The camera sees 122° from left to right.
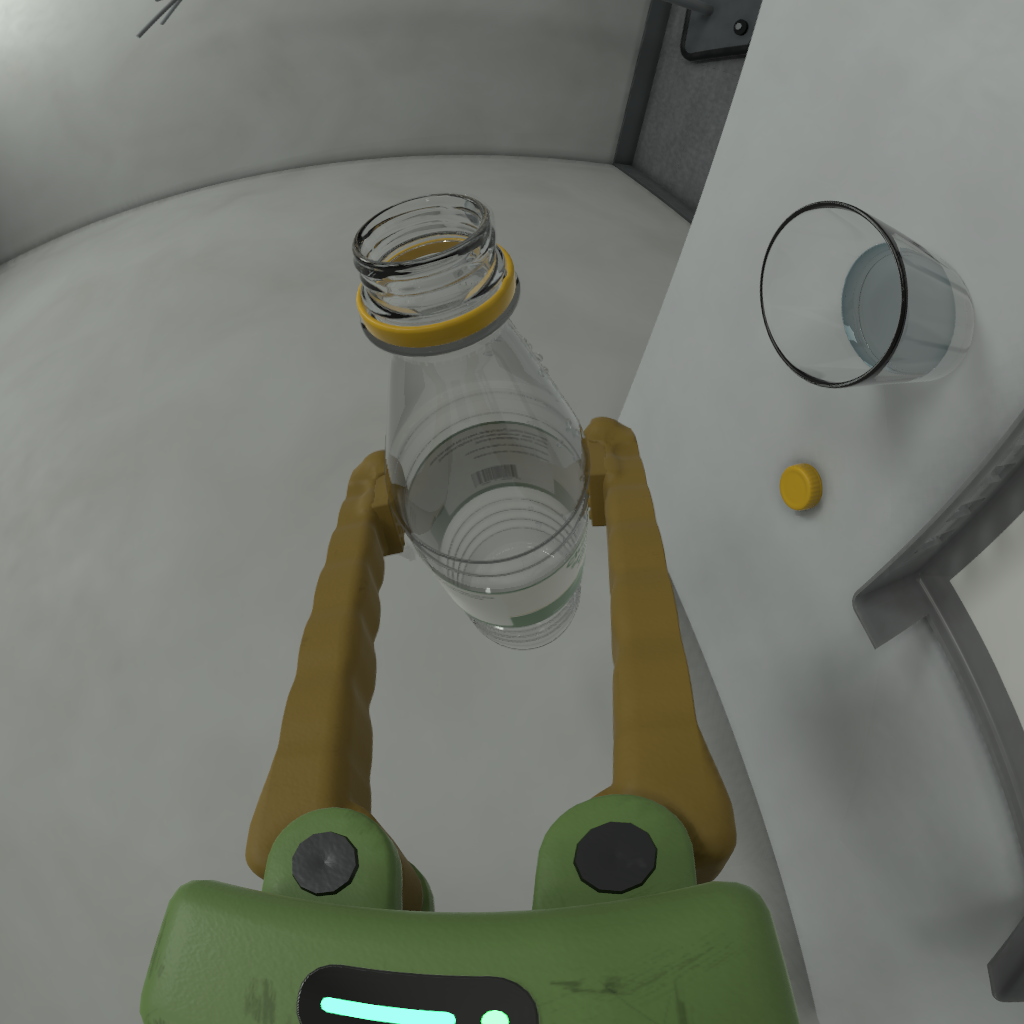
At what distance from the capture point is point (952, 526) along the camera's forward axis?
0.159 metres

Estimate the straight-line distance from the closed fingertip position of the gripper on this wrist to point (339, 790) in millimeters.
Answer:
128

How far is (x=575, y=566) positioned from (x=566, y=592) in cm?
1.8

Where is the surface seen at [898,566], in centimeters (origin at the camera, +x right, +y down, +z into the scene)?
(18.0, 2.5, 17.4)

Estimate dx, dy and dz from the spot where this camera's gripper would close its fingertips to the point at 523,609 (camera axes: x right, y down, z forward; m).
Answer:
(0.011, 0.050, -0.006)

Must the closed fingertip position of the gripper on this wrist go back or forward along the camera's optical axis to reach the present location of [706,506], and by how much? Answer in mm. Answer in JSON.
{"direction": "forward", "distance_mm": 234}

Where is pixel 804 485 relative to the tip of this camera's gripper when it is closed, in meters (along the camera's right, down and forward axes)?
(0.198, -0.001, 0.103)

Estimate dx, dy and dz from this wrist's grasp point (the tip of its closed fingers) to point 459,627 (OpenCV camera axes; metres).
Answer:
(-0.045, 0.131, 0.294)

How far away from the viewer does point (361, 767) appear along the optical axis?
70 millimetres

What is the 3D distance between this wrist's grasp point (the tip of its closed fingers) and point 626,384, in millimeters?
590

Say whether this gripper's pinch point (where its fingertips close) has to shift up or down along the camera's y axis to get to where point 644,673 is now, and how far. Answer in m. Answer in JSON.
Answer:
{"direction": "down", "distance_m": 0.041}

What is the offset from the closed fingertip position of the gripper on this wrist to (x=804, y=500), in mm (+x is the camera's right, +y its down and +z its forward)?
(199, 9, 104)

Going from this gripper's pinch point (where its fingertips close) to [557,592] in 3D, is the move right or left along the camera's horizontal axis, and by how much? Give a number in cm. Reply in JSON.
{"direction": "right", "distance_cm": 2.3}

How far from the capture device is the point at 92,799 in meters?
0.295

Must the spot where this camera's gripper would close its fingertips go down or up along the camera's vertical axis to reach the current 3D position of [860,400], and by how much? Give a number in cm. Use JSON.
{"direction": "up", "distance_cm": 5.0}

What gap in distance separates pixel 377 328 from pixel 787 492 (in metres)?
0.301

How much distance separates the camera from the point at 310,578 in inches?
18.67

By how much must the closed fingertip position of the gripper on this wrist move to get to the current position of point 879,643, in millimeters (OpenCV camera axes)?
(183, 79, 6)

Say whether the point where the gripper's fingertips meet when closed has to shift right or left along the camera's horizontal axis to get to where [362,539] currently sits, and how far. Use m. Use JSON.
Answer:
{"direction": "left", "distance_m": 0.033}

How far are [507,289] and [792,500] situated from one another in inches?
11.23
